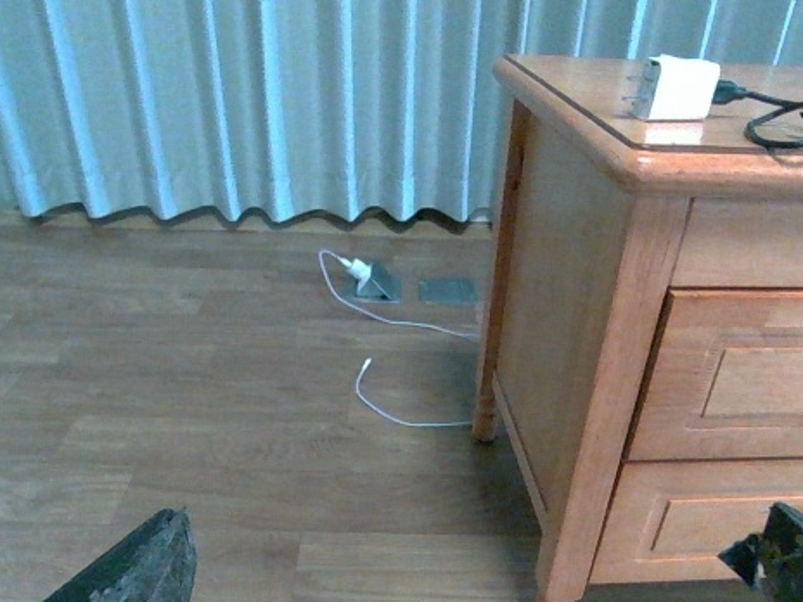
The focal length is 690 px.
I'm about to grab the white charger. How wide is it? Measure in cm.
4.9 cm.
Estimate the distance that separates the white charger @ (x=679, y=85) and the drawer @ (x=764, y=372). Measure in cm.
21.5 cm.
